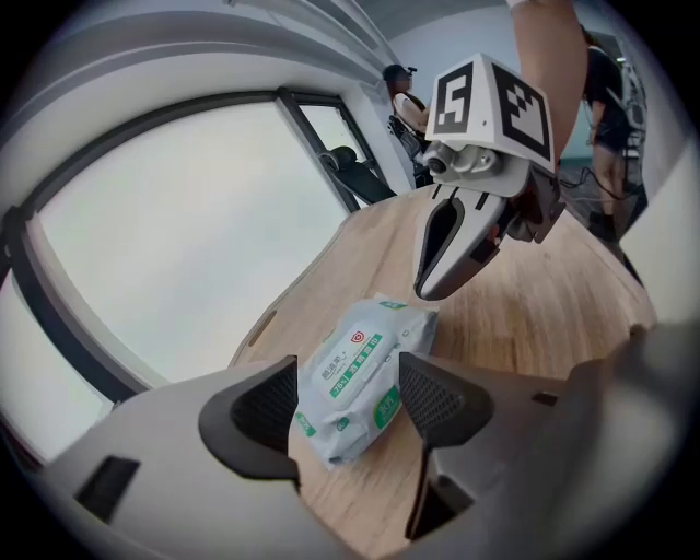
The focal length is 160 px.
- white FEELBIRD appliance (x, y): Not in frame
- pack (x, y): (x=356, y=383)
